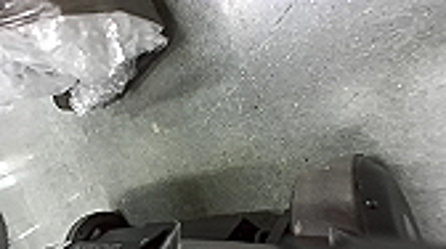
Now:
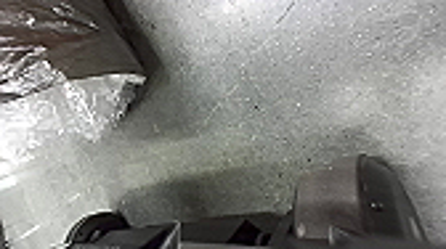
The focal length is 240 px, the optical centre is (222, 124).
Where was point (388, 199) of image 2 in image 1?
[383, 198]
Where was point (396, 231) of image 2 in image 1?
[391, 228]
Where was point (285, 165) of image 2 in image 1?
[283, 165]
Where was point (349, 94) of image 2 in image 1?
[346, 94]
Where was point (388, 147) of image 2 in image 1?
[384, 146]
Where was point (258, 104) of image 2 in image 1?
[258, 104]
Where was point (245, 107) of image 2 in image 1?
[245, 107]
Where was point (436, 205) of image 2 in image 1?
[431, 203]
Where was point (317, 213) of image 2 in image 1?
[313, 210]
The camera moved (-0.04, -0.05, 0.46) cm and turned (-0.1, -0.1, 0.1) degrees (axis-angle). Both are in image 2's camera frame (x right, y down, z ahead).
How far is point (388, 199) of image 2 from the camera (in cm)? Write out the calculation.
In image 1: (383, 198)
Lens distortion: small
Without the rotation = (383, 198) rotated by (0.1, 0.1, -0.1) degrees = (384, 197)
Disparity in x = 384 - 388 = -4 px, too small to triangulate
Depth ≈ 17.4 cm
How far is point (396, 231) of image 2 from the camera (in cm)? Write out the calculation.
In image 1: (391, 228)
Lens distortion: small
Without the rotation = (391, 228) rotated by (0.1, 0.1, -0.1) degrees = (392, 227)
Disparity in x = 392 - 396 = -4 px, too small to triangulate
Depth ≈ 16.1 cm
